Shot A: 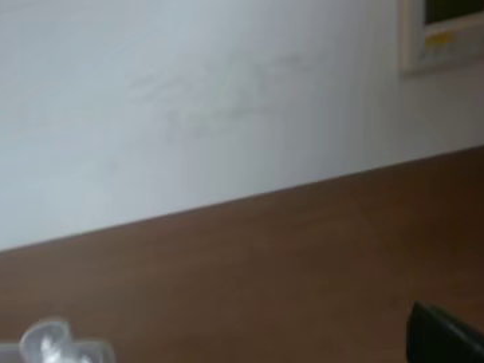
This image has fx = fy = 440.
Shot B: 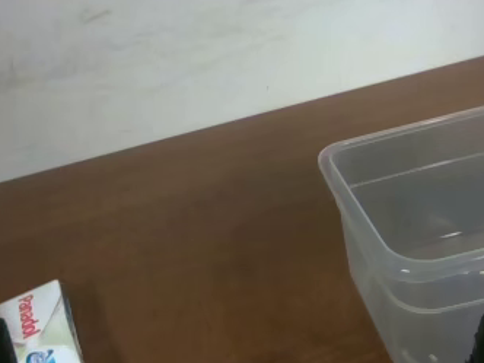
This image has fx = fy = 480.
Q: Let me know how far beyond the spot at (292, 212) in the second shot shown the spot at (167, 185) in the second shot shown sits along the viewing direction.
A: 9.1 centimeters
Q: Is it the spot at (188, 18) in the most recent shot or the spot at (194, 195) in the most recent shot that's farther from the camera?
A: The spot at (188, 18) in the most recent shot
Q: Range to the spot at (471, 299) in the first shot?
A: 43.1 centimeters
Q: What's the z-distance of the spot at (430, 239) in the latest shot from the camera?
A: 35.2 centimeters
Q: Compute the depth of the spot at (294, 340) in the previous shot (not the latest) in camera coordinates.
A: 40.5 centimeters
